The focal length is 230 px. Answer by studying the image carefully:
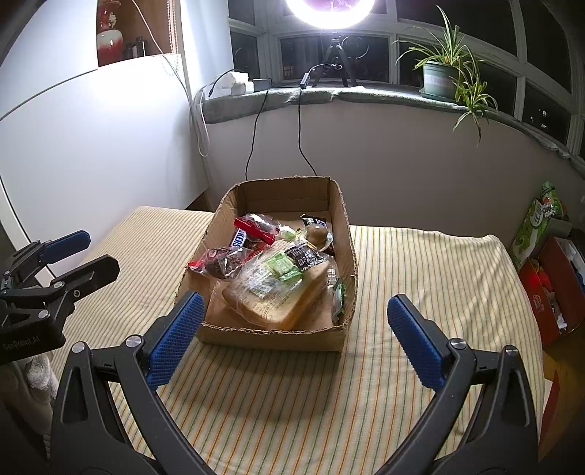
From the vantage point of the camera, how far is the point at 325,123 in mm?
545

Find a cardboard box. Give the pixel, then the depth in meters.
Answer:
(278, 334), 0.163 meters

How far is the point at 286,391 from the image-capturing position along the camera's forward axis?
0.17 metres

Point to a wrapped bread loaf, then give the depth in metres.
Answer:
[282, 295], 0.217 metres

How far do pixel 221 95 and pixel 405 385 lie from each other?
0.81 meters

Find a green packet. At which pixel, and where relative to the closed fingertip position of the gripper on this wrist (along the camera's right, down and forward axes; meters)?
[282, 265], offset (-0.014, 0.000, 0.108)

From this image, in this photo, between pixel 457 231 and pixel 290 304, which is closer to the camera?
pixel 290 304

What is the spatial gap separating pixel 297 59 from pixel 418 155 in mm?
1052

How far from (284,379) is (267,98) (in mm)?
627

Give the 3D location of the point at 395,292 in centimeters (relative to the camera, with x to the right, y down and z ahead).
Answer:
(12.4, 7.6, 25.1)

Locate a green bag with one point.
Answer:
(534, 223)

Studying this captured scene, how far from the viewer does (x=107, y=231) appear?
1.366ft

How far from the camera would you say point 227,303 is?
8.86 inches

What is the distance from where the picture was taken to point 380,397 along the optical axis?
0.515ft

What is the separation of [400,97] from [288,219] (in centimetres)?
42.3

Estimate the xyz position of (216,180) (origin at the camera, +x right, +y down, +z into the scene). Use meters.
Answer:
(-0.277, -0.179, 0.759)

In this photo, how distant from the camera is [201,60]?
22.55 inches

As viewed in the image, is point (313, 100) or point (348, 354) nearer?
point (348, 354)

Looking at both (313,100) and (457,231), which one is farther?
(457,231)

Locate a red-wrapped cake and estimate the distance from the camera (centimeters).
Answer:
[223,261], 21.4 centimeters

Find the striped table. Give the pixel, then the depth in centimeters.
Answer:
[420,263], 27.7 centimeters

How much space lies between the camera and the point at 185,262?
0.32 metres

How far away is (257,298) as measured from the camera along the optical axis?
0.22 metres
